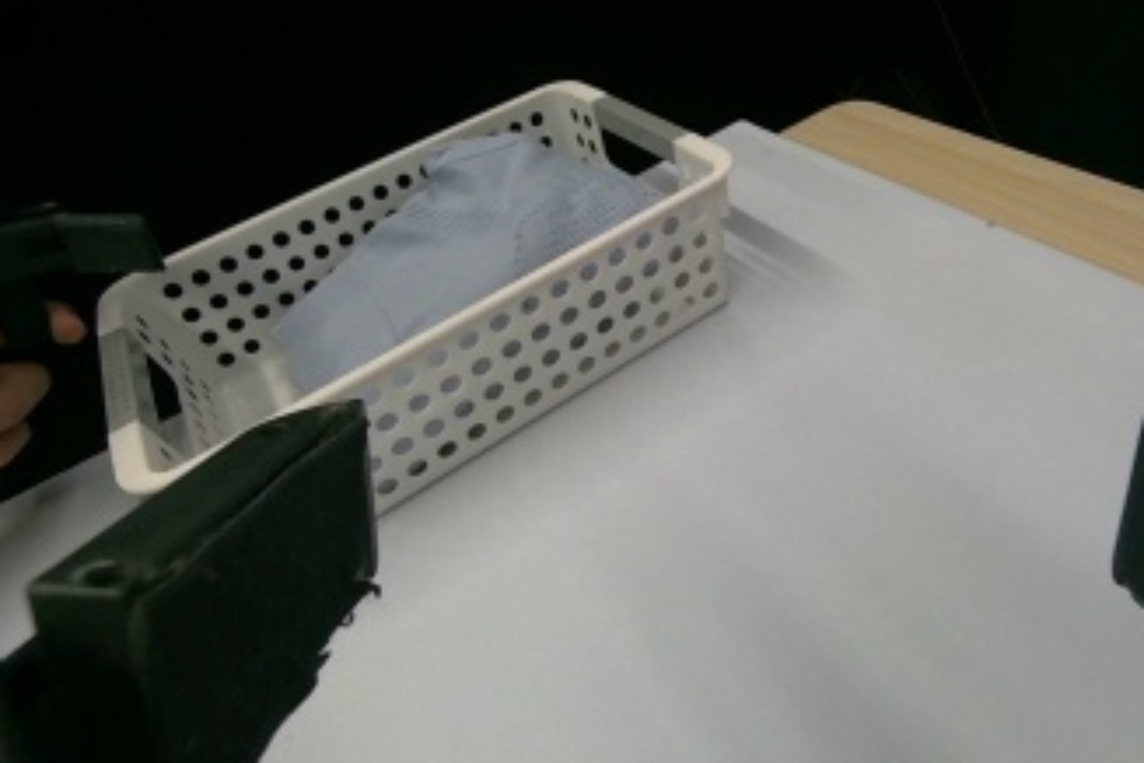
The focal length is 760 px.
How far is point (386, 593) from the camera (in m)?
0.294
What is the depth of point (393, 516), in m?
0.322
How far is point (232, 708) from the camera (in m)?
0.059
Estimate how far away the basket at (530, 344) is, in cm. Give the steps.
Actual size ≈ 25.7 cm
Edges: (114, 458), (727, 175)
Size in the image = sqrt((727 - 114)^2 + (458 - 175)^2) = 675 px
Depth = focal length * actual size / size in the image = 760 * 25.7 / 675 = 28.9 cm
